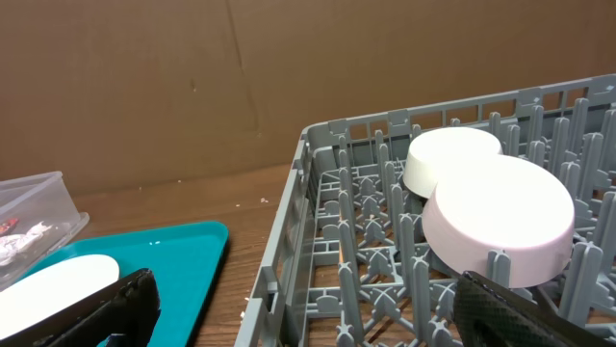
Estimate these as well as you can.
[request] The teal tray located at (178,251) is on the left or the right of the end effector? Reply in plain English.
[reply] The lateral correction needed for the teal tray located at (178,251) is to the left.
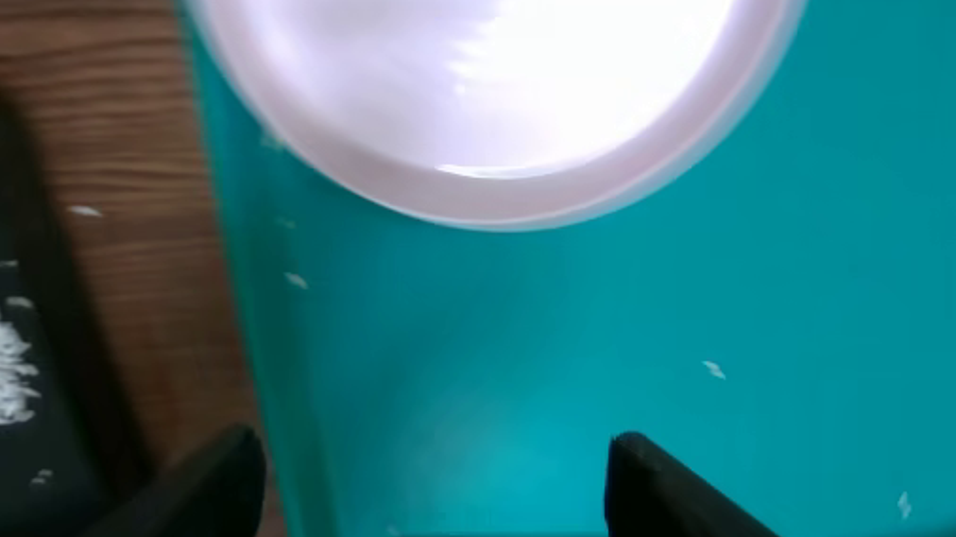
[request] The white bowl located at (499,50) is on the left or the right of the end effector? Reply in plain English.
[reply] The lateral correction needed for the white bowl located at (499,50) is to the right.
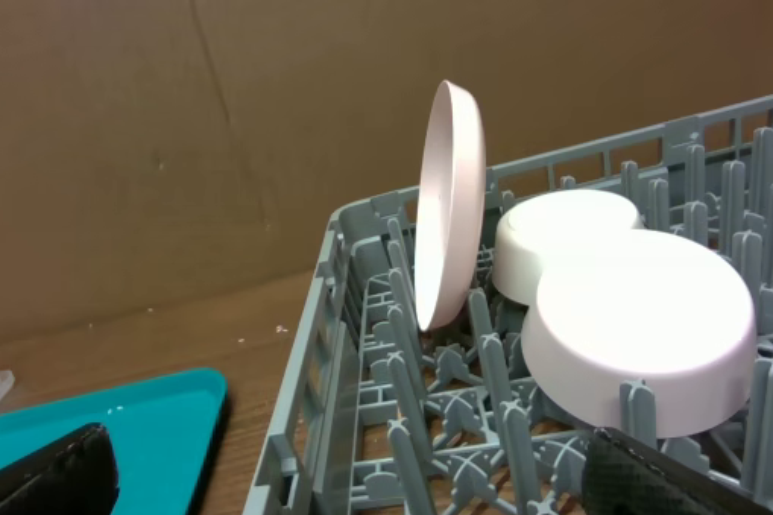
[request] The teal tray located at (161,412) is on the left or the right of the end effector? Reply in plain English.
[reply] The lateral correction needed for the teal tray located at (161,412) is to the left.
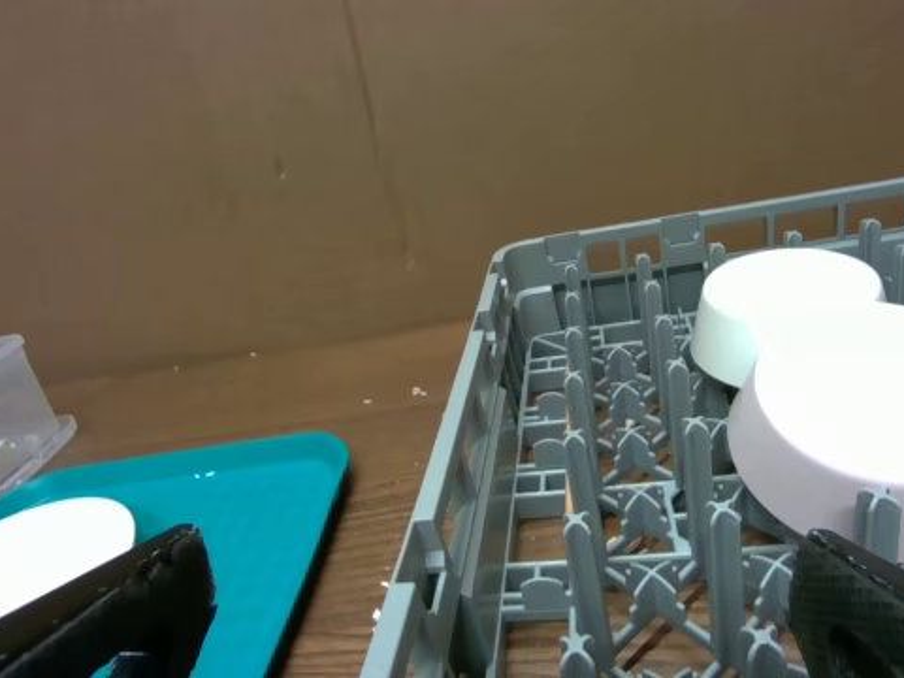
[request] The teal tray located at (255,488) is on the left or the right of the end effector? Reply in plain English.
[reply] The lateral correction needed for the teal tray located at (255,488) is to the left.
